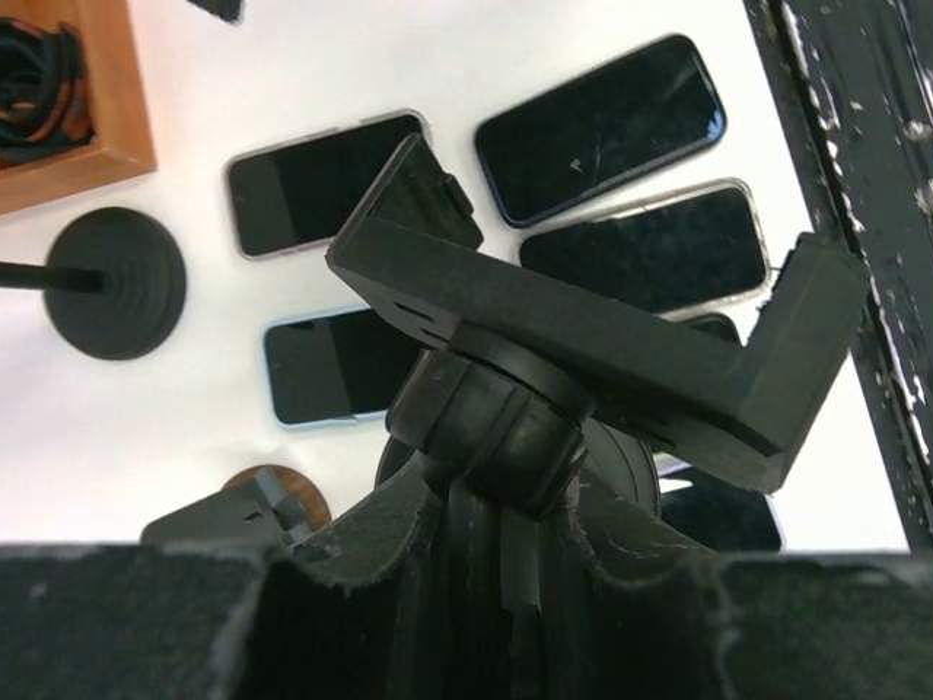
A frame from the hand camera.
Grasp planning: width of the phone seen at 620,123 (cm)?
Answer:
7.3
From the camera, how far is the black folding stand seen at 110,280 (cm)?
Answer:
44.7
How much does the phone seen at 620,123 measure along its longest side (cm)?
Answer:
15.0
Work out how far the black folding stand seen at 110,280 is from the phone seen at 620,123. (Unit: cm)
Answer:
37.0
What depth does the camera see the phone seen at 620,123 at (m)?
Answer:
0.394
